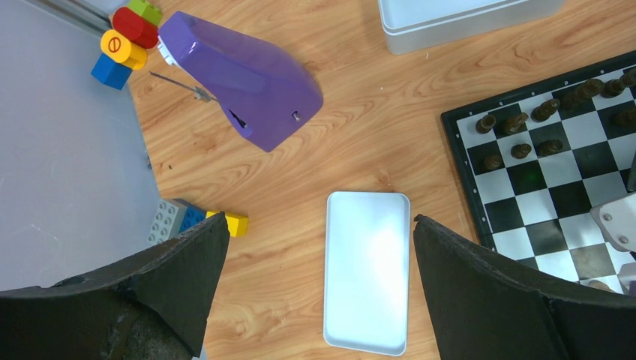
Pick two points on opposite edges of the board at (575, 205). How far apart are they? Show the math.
Real size ≈ 20.7 cm
Endpoints: (537, 83), (599, 279)
Size in the image = √((599 − 537)² + (279 − 83)²) = 206 px
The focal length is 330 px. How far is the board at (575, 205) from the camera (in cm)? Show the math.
Depth = focal length × real size ÷ size in the image = 330 × 20.7 ÷ 206 = 33.2 cm
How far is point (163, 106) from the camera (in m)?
0.495
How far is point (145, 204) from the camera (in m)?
0.503
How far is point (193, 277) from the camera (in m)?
0.107
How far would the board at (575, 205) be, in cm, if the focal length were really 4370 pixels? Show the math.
Depth = focal length × real size ÷ size in the image = 4370 × 20.7 ÷ 206 = 439.1 cm
